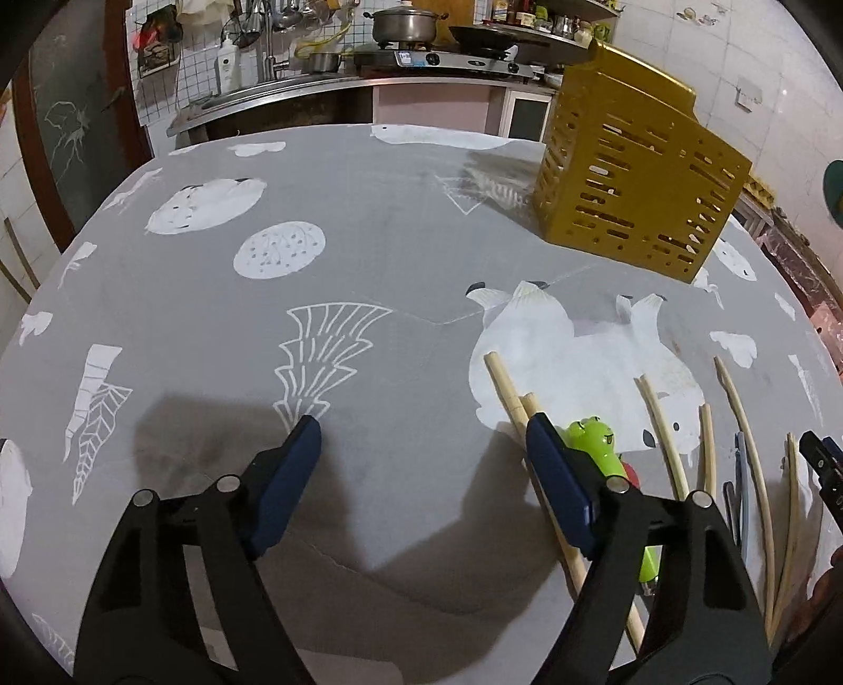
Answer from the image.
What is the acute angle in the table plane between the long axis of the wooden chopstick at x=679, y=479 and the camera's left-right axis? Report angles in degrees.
Approx. 82 degrees
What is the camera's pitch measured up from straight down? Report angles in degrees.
Approx. 37 degrees
